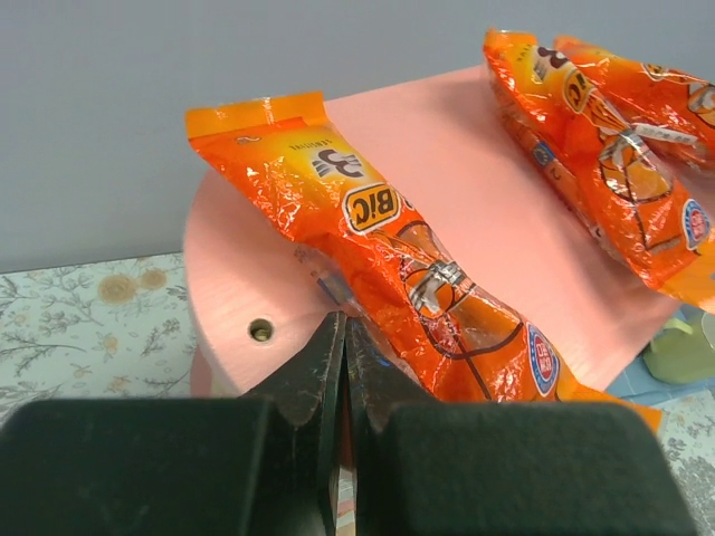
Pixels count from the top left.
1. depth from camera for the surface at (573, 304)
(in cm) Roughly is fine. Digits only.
19
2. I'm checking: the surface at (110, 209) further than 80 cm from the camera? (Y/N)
N
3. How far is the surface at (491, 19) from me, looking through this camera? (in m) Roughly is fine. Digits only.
0.44
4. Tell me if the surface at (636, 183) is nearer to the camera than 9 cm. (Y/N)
N
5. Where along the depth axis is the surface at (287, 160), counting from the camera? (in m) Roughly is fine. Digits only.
0.15
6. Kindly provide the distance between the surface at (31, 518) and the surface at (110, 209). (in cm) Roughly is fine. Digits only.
51
